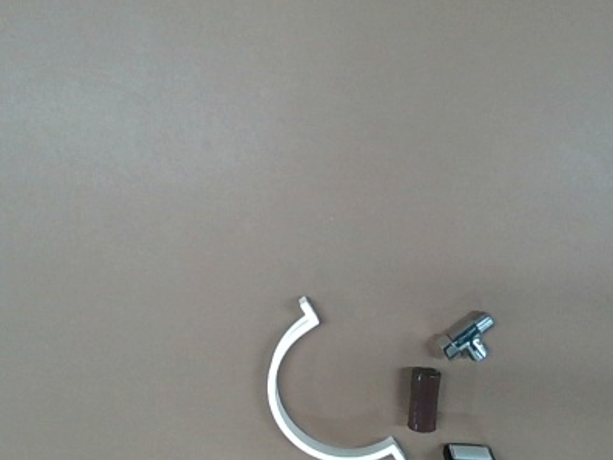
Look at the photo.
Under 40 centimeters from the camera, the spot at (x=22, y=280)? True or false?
false
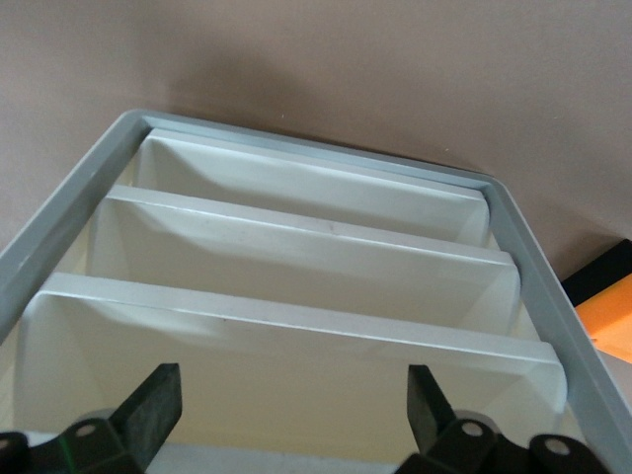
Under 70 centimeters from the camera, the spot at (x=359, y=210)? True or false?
true
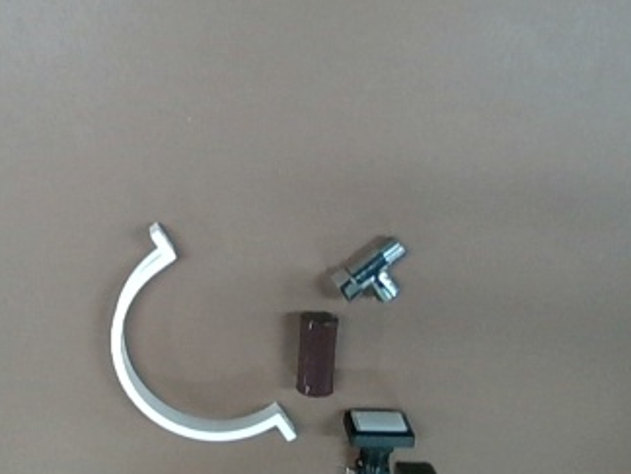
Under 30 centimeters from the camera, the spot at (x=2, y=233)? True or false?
false
